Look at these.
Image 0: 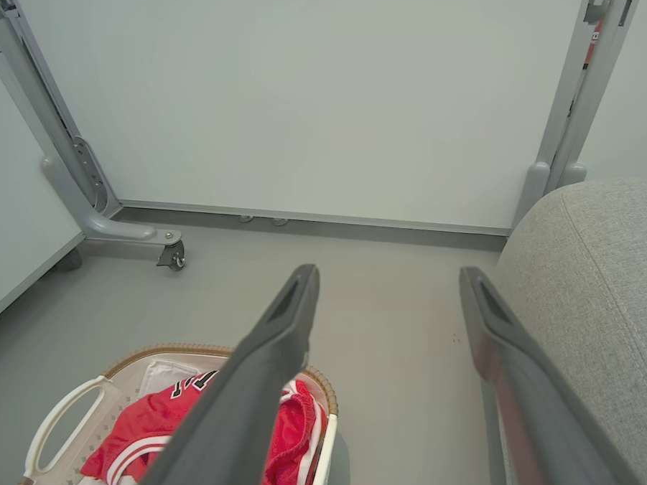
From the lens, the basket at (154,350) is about 476 mm away.
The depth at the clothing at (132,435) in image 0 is 394 mm.
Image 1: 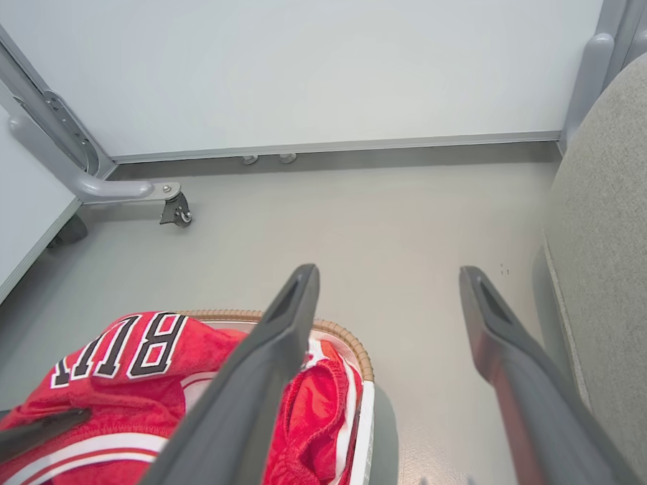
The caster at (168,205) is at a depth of 719 mm.
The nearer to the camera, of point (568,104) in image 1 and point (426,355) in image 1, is point (426,355) in image 1.
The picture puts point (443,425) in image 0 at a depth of 493 mm.
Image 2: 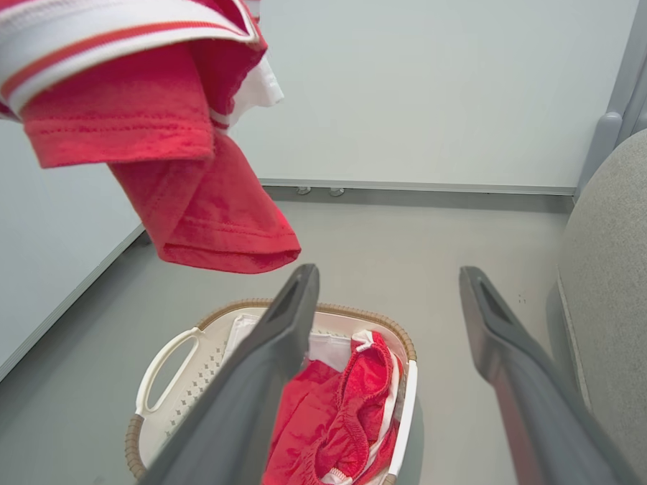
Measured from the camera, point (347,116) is 715 mm away.
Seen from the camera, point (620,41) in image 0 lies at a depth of 466 mm.
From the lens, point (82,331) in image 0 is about 716 mm away.
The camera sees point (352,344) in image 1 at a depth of 331 mm.
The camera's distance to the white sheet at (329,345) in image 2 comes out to 496 mm.
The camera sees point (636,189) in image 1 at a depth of 215 mm.
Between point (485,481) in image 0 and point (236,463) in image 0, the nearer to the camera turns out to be point (236,463) in image 0.
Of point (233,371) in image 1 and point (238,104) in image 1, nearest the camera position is point (233,371) in image 1.
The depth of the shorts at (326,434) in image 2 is 381 mm.
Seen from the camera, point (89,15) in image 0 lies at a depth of 657 mm.
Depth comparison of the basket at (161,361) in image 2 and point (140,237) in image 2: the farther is point (140,237) in image 2.
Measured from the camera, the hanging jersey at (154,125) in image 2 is 148 mm away.
